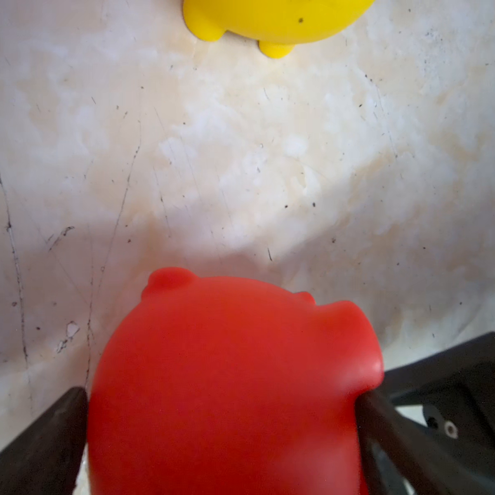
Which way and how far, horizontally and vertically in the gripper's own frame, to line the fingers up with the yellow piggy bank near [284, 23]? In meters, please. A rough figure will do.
0.03 meters to the right, 0.12 meters up

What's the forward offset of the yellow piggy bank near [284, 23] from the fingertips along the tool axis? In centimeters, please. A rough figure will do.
approx. 11 centimeters

